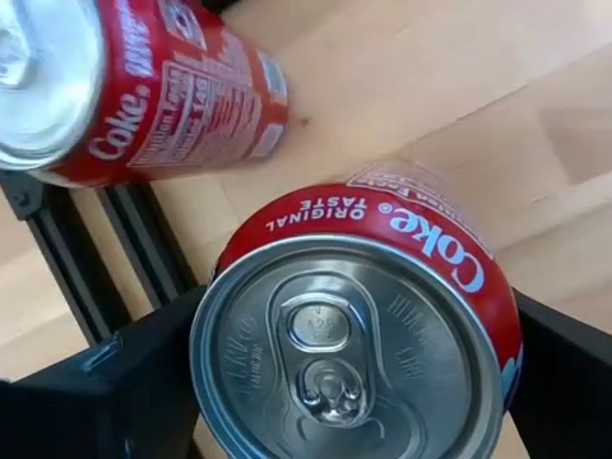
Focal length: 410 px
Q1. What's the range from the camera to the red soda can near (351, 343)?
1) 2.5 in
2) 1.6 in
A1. 1

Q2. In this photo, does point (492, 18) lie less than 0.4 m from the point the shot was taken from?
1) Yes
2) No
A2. 1

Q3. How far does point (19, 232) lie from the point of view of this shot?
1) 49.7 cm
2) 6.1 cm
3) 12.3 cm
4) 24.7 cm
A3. 4

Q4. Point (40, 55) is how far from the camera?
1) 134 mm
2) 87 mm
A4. 2

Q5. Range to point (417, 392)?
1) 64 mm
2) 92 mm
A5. 1

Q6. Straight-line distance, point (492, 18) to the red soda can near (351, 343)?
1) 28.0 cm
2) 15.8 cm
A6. 2

